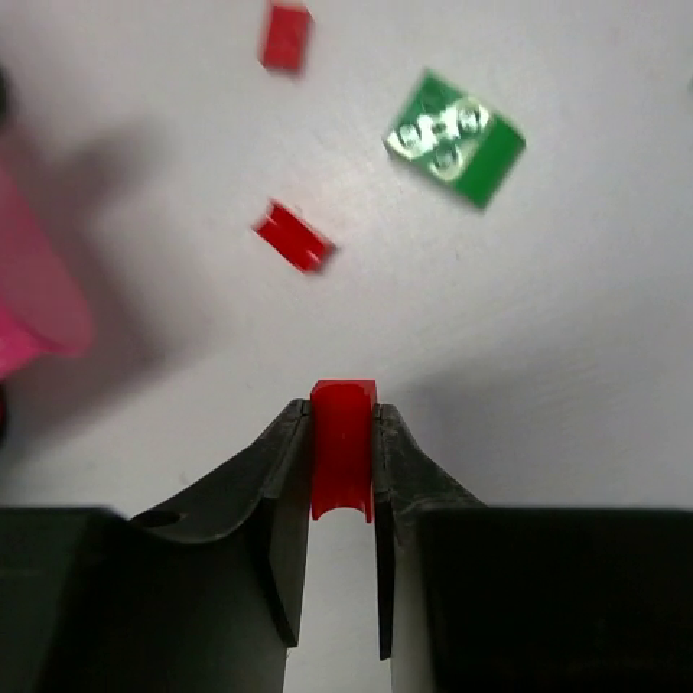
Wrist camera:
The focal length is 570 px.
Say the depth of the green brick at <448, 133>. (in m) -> I'd estimate 0.22 meters.
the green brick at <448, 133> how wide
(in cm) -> Just about 3 centimeters.
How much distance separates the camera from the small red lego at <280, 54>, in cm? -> It's about 23 centimeters away.
